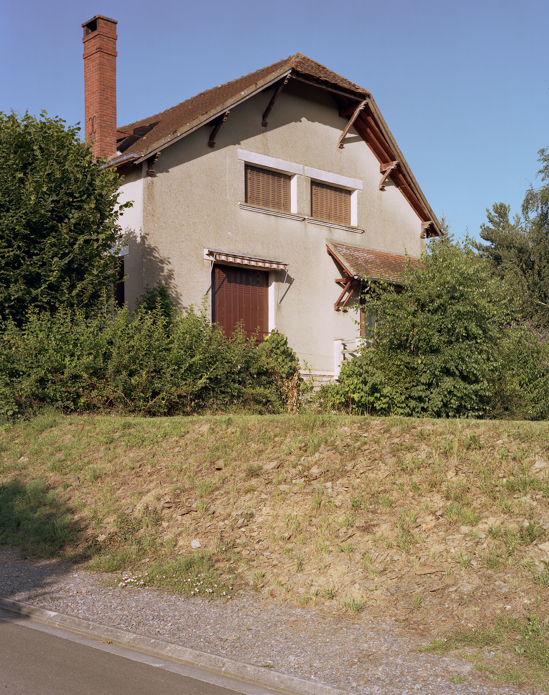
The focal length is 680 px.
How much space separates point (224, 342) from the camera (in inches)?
555

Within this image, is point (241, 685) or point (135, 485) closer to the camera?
point (241, 685)

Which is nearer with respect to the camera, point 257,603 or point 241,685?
point 241,685

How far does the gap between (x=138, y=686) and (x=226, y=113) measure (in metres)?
13.7

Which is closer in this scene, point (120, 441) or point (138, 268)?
point (120, 441)

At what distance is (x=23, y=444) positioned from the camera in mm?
11188

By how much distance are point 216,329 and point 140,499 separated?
603cm

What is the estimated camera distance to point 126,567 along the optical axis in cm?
748

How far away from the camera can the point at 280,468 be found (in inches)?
348

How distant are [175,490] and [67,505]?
1528 millimetres

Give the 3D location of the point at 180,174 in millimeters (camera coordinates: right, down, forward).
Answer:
(-2181, -4013, 15703)

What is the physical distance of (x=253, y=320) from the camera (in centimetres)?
1698

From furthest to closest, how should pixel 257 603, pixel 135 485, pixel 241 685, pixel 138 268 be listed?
pixel 138 268
pixel 135 485
pixel 257 603
pixel 241 685

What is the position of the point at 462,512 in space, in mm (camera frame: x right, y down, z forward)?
(1947, 1711, 7016)

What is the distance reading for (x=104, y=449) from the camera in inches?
411

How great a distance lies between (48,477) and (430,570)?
6001 mm

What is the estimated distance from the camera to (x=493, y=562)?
6234mm

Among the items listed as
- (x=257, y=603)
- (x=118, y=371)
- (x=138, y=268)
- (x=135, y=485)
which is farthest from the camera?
(x=138, y=268)

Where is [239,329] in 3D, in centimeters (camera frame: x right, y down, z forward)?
(-75, -39, 1468)

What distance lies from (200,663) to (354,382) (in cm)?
844

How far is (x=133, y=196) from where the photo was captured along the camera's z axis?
15461mm

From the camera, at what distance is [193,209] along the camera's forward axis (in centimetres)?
1589

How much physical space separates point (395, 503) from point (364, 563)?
1011 millimetres
